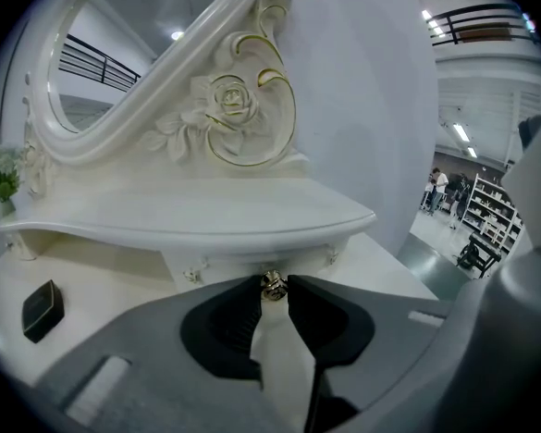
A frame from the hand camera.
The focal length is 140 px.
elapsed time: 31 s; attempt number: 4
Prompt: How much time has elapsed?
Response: The elapsed time is 31 s.

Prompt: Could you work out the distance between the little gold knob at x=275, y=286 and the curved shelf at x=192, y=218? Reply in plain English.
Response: That's roughly 75mm.

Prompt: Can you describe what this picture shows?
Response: A gripper with black fingers is in front of an ornate white vanity with a mirror and carved rose decoration, with people and shelving in the background of a bright indoor space.

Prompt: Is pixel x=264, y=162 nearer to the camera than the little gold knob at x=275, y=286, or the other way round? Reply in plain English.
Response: Looks like the little gold knob at x=275, y=286.

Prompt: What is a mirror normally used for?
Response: A mirror is normally used for looking at one's own reflection.

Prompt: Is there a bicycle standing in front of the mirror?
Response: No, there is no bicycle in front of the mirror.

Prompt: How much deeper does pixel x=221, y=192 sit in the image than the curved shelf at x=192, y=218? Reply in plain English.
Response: I'd say 48mm.

